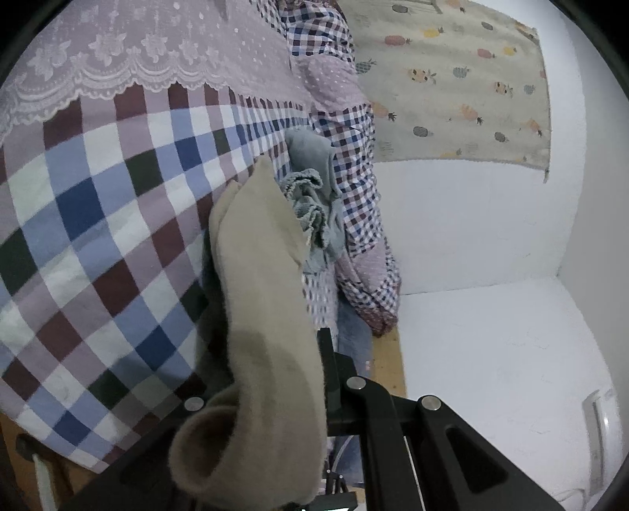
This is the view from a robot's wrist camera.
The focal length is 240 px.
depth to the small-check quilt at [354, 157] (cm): 81
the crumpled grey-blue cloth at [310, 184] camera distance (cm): 41
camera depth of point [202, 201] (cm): 16
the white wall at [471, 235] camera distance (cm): 145
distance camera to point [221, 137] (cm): 18
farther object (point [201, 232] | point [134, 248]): point [201, 232]
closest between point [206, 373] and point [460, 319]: point [206, 373]
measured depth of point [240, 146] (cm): 22
